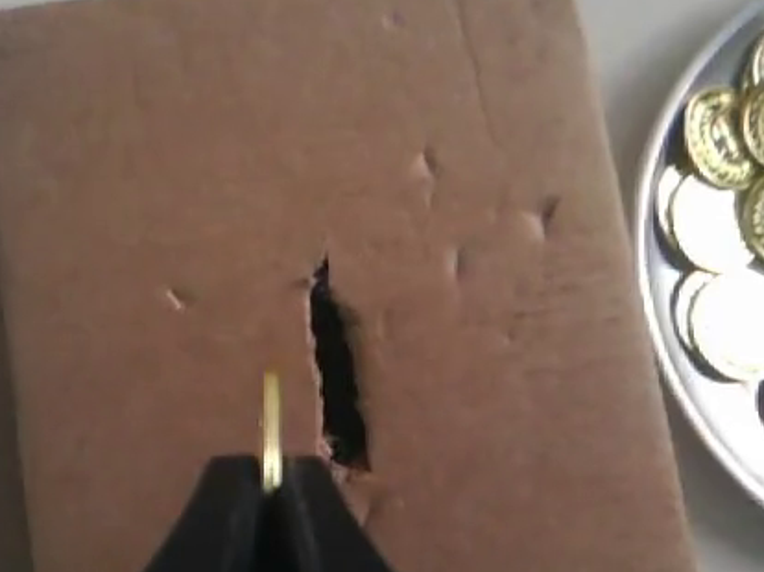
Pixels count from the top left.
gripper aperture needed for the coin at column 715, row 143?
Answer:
0.018 meters.
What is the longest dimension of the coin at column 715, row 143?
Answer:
0.032 meters.
